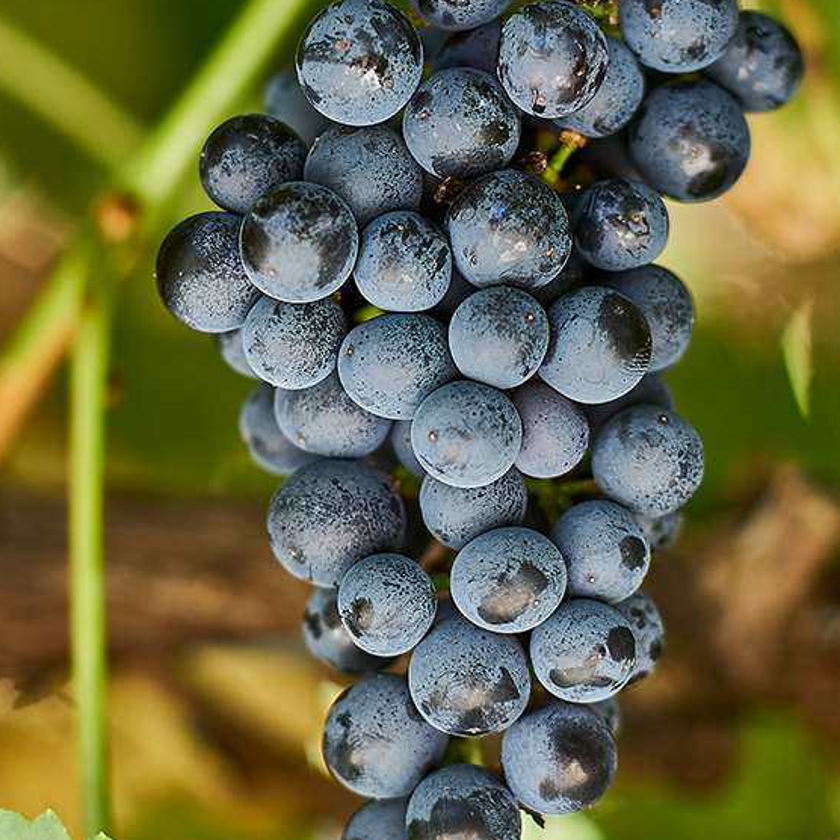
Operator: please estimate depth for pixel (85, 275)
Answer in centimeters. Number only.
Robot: 19
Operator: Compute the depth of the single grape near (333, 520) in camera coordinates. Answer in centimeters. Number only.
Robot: 14
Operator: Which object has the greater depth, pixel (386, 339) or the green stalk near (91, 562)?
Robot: green stalk near (91, 562)
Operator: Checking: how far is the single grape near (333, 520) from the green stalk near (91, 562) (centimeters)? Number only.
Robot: 5
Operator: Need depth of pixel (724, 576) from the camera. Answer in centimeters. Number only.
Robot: 23
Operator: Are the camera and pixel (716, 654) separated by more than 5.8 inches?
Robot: Yes.
